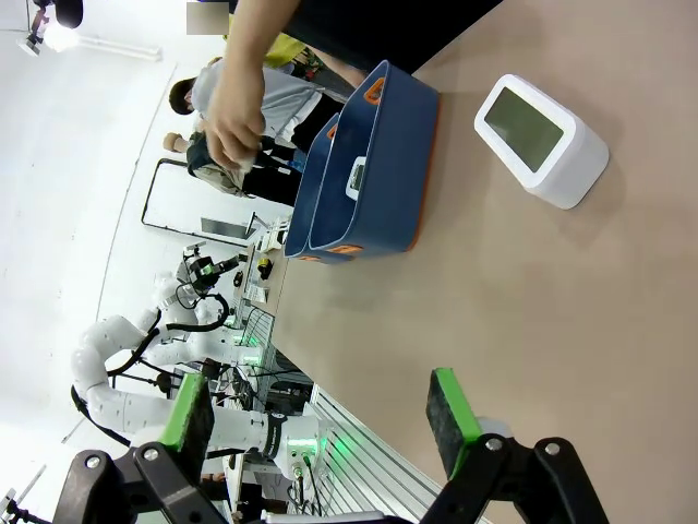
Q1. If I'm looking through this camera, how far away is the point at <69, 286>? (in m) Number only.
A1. 3.921

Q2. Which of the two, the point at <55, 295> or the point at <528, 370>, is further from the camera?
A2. point at <55, 295>

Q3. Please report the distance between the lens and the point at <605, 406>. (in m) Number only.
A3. 0.214

